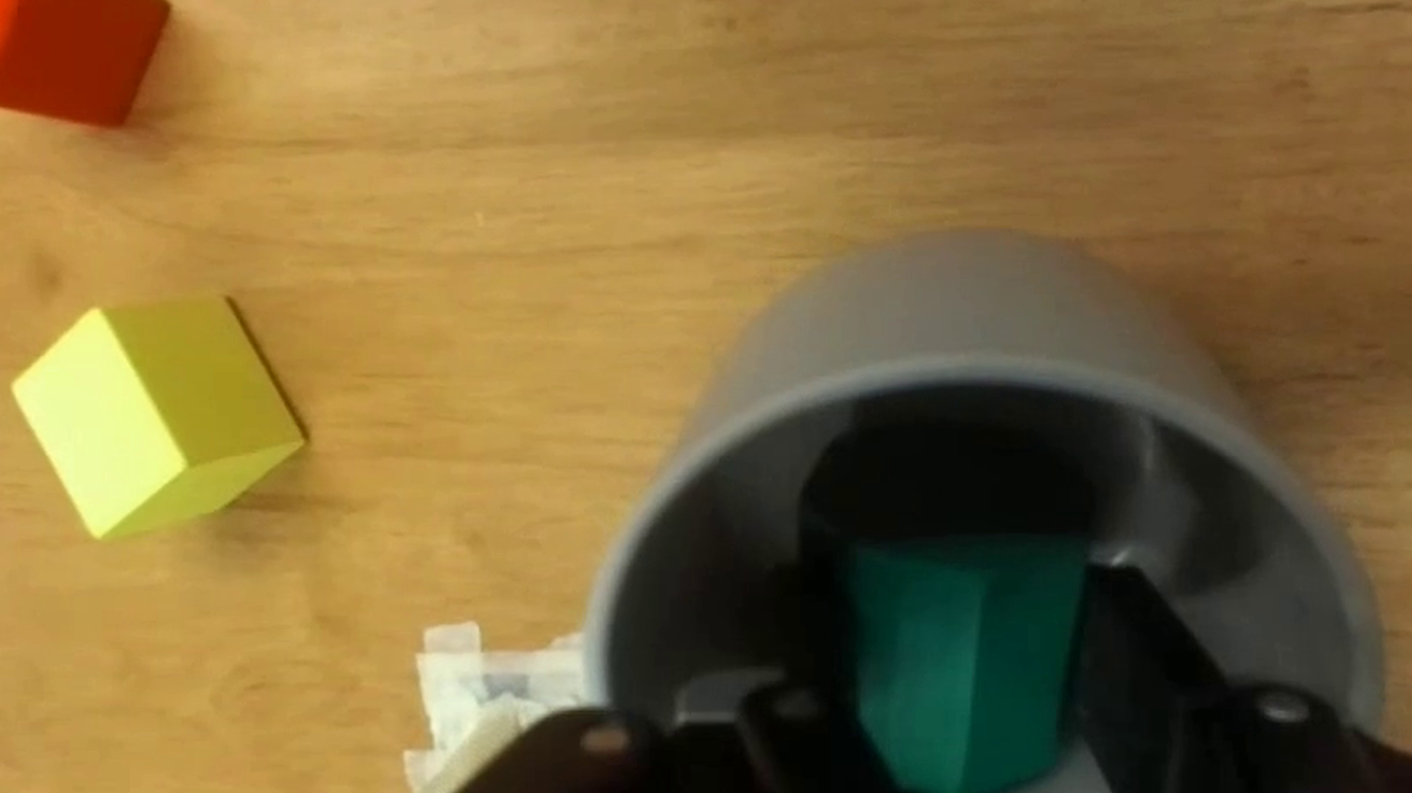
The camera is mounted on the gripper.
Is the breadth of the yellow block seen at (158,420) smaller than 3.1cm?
no
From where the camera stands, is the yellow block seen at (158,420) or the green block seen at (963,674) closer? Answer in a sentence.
Comparing how far the yellow block seen at (158,420) and the green block seen at (963,674) are from the camera, the nearer is the green block.
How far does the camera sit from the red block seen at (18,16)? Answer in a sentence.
The photo places the red block seen at (18,16) at a depth of 22.5cm.
